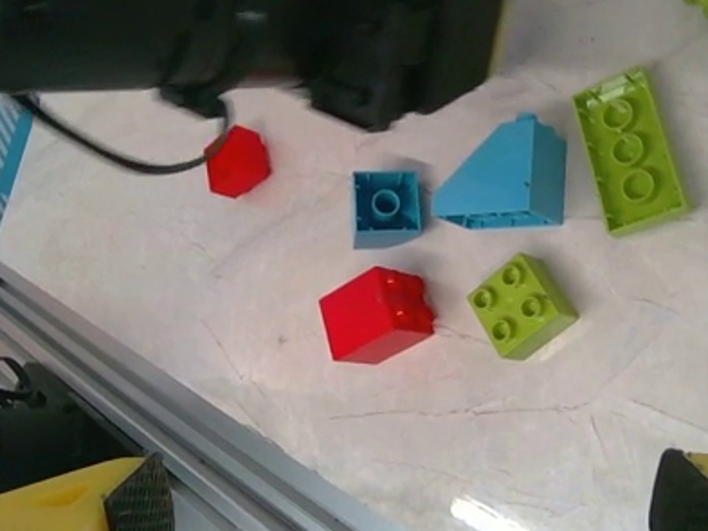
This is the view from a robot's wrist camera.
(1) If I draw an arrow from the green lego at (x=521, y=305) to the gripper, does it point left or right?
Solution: left
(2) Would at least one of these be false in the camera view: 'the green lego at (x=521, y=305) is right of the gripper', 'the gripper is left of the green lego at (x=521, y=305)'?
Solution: no
